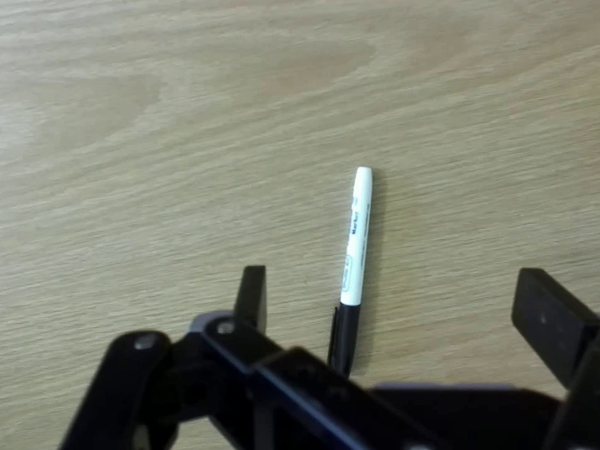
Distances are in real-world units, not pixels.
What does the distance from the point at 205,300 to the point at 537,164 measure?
0.753 ft

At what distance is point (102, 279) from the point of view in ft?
0.970

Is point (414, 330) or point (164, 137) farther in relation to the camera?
point (414, 330)

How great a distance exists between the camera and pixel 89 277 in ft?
0.968

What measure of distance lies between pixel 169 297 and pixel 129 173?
0.271ft

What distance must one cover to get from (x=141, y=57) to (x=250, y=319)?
0.211 metres

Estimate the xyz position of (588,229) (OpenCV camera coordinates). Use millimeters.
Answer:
(188, 3, 296)

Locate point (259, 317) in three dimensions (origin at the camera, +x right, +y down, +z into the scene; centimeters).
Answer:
(-1.1, 2.6, 12.9)

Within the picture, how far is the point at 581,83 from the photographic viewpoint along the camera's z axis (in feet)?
0.919

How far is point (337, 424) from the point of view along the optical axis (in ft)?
0.251

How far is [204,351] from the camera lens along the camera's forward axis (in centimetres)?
11.2

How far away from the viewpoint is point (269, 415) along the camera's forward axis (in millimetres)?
95

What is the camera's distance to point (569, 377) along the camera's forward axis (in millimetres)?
127

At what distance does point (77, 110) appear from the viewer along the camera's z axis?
0.278 m

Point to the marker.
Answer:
(357,238)

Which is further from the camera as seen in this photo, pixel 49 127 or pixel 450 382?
pixel 450 382

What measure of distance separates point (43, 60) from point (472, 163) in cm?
26.7
